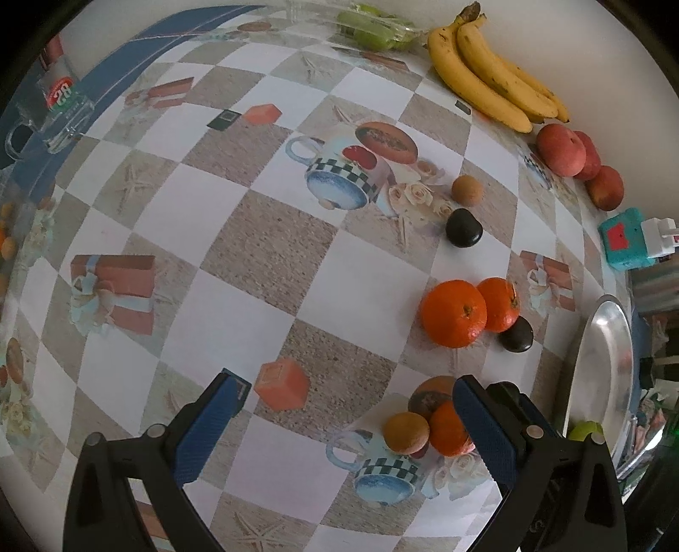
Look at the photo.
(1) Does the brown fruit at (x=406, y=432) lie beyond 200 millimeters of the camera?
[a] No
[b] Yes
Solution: [a] No
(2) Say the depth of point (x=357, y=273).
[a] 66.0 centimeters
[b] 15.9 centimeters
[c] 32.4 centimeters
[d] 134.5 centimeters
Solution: [b] 15.9 centimeters
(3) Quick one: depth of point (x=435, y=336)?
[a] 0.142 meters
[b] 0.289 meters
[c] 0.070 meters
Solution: [a] 0.142 meters
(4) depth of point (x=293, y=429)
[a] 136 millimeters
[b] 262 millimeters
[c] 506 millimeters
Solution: [a] 136 millimeters
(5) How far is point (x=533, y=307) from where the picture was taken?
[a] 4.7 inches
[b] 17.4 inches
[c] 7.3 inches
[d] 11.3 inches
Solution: [c] 7.3 inches
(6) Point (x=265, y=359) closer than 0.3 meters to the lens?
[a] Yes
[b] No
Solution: [a] Yes
